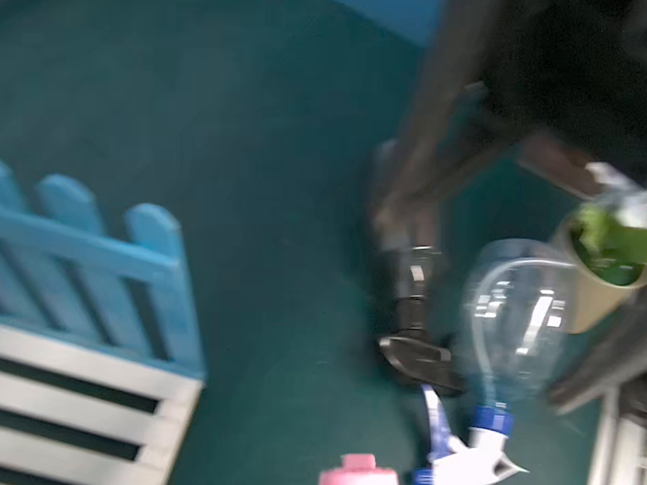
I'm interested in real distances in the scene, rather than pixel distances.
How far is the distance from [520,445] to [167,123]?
1.328 feet

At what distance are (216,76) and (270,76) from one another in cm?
5.4

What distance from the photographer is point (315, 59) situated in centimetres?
54.1

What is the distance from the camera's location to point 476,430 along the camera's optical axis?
0.314m

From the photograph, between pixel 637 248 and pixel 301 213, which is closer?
pixel 637 248

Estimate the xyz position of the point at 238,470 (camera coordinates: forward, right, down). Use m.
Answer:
(0.300, -0.057, 0.146)

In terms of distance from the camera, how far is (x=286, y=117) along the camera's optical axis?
1.591 ft

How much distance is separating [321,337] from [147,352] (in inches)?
4.99

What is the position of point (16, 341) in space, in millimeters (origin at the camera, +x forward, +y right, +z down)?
(315, -199, 64)

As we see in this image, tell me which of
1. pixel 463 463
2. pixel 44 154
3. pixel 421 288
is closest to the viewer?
pixel 463 463

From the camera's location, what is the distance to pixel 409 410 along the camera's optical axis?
341mm

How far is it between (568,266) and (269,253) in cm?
23.5

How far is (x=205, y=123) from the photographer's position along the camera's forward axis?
462 mm

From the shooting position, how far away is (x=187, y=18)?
0.537 metres

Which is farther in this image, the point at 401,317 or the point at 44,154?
the point at 44,154

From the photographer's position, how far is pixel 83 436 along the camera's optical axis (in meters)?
0.293

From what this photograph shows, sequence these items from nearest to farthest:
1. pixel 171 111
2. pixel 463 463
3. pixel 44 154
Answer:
pixel 463 463 → pixel 44 154 → pixel 171 111

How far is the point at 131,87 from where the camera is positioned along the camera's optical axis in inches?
18.51

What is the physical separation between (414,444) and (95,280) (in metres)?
0.237

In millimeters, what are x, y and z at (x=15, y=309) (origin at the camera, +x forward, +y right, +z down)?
(300, -189, 41)

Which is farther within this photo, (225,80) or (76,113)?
(225,80)

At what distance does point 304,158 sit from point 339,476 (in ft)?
1.341

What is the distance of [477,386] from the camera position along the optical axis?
12.86 inches
